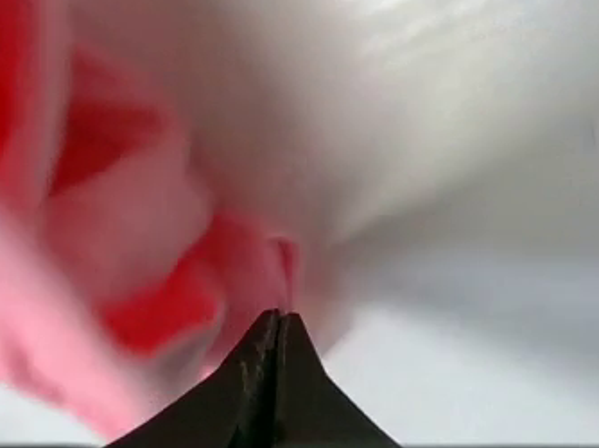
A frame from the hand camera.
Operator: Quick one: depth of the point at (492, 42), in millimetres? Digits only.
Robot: 108
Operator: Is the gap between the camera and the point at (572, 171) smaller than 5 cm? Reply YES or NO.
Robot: NO
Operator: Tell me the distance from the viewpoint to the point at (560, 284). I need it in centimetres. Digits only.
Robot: 12.8
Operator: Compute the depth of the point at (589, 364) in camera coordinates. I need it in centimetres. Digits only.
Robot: 13.7
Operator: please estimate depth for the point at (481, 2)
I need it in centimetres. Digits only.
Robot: 10.5
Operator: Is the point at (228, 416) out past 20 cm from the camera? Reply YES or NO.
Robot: NO
